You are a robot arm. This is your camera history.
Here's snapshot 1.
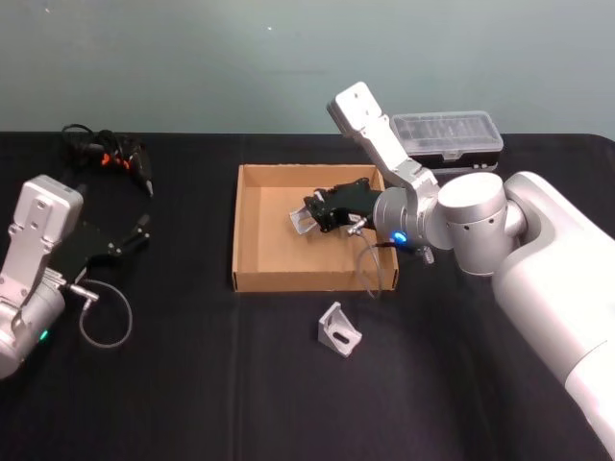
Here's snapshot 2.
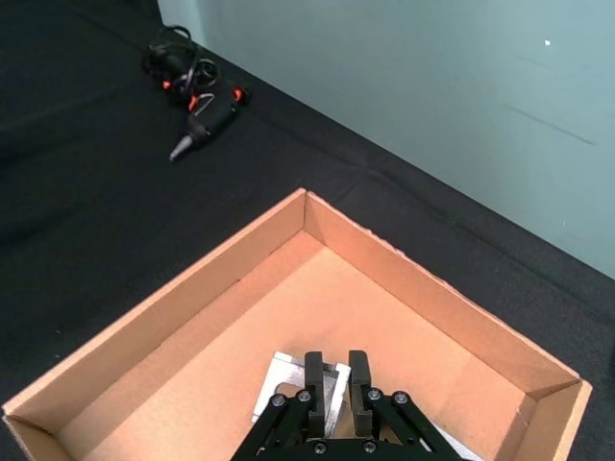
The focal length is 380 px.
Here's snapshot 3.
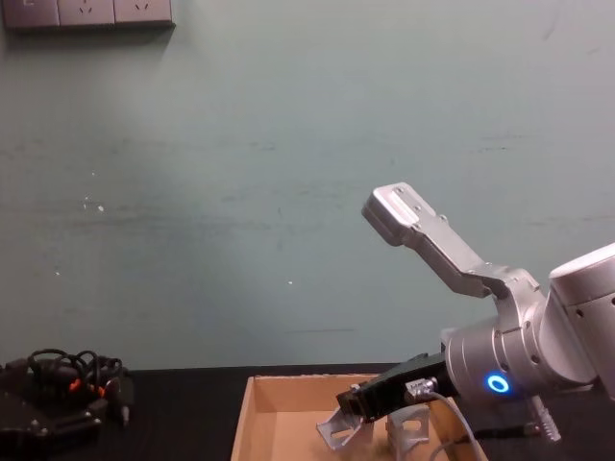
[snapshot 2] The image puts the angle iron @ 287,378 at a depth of 6.9 inches.
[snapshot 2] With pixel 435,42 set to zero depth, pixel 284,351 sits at -12.4 inches.
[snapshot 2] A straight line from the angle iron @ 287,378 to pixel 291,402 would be 1.5 inches long.
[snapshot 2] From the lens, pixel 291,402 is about 5.4 inches away.
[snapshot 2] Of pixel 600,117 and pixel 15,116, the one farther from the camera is pixel 600,117.
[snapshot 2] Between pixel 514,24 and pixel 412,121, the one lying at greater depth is pixel 412,121.
